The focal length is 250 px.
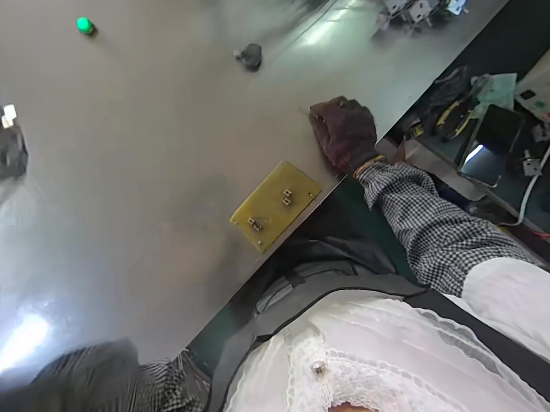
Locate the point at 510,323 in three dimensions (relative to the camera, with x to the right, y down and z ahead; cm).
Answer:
(16.9, 8.5, 17.9)

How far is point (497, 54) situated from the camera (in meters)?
0.932

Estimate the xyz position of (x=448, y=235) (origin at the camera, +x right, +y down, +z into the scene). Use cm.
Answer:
(23.6, 4.0, 33.9)

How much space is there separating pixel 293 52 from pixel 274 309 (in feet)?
2.240

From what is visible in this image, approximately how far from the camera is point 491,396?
15.4cm

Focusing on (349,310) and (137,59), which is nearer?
(349,310)

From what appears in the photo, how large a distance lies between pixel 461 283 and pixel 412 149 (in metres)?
0.419

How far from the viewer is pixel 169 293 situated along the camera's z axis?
753 mm

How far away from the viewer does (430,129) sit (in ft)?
1.785

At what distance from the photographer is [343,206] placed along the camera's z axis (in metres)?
0.578

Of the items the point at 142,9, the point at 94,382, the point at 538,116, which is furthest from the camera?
the point at 142,9

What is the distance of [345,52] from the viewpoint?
0.623 m

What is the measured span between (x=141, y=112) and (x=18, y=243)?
1.468ft

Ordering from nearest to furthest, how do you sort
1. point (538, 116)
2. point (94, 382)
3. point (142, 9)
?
1. point (94, 382)
2. point (538, 116)
3. point (142, 9)

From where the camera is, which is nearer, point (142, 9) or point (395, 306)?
point (395, 306)

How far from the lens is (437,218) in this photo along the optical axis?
0.352 m

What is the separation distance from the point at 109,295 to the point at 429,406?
71.6 cm

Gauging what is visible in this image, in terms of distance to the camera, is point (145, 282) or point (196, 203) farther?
point (196, 203)

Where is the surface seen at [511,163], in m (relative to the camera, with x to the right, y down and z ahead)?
(0.497, -0.090, 0.524)

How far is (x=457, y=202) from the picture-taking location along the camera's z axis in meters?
0.601

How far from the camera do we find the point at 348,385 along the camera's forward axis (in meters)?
0.200

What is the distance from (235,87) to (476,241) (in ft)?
2.439

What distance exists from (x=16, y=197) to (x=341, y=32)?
0.787 m
